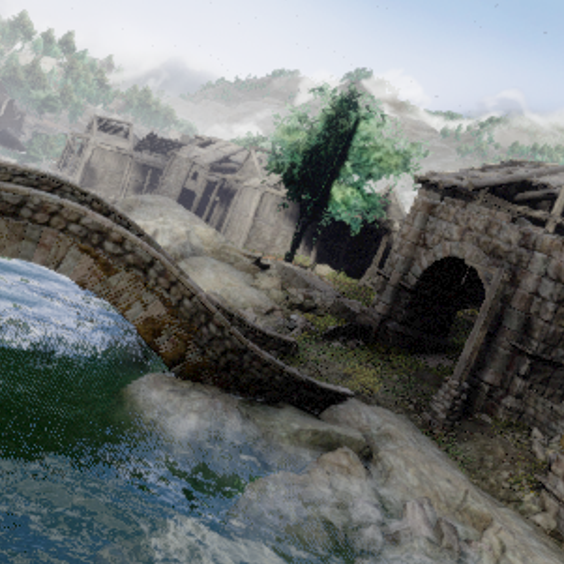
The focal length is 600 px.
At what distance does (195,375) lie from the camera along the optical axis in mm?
16459

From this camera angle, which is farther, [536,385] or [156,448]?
[536,385]

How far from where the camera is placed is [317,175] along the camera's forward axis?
40.4m

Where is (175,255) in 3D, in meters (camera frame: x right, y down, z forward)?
(-5.90, -1.52, 32.23)

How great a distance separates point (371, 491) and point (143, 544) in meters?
5.95

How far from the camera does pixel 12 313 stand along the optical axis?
778 inches

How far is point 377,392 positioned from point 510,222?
23.9ft

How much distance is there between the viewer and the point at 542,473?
17.0m

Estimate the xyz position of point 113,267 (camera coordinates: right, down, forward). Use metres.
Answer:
(-4.21, -0.41, 14.54)

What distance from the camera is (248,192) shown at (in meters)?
49.8

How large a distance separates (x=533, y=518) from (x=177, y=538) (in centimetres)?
855

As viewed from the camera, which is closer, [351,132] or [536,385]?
[536,385]

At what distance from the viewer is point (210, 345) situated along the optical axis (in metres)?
16.4

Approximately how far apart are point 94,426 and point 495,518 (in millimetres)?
9406

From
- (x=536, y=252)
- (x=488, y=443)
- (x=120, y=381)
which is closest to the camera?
(x=120, y=381)

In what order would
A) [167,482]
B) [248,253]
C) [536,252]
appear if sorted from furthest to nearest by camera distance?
1. [248,253]
2. [536,252]
3. [167,482]

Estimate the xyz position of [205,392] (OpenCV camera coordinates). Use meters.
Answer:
(-2.05, 2.75, 15.79)

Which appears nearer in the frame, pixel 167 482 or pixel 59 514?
pixel 59 514

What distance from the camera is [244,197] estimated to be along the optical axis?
50345 millimetres

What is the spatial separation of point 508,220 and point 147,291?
12820mm

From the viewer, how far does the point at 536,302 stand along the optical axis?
19.6 meters

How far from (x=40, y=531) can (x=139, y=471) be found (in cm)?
304

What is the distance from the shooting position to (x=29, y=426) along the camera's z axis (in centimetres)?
1379
